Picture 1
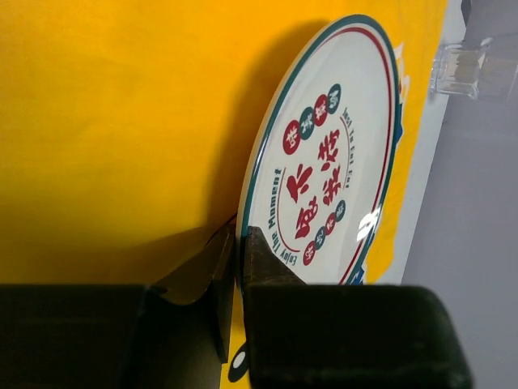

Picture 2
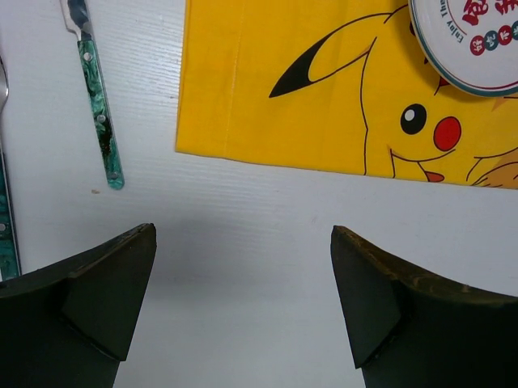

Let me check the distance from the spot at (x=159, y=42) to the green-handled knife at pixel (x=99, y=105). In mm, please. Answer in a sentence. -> That's roughly 70 mm.
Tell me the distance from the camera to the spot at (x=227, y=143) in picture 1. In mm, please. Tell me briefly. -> Estimated at 136 mm.
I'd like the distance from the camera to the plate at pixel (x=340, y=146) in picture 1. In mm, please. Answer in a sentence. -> I'd estimate 221 mm.
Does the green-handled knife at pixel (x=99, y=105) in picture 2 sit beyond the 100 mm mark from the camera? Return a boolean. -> True
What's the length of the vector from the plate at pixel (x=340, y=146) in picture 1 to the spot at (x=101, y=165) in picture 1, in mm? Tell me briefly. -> Approximately 167 mm.
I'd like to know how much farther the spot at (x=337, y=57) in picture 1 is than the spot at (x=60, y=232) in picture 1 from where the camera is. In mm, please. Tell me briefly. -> 89 mm, approximately.
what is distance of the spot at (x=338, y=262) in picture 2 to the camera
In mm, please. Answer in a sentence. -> I'd estimate 135 mm.
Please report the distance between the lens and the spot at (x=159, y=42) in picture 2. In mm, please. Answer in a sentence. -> The spot at (x=159, y=42) in picture 2 sits about 252 mm away.
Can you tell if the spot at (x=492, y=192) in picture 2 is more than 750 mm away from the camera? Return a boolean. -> False
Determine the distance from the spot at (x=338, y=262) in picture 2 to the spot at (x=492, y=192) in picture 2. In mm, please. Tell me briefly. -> roughly 321 mm
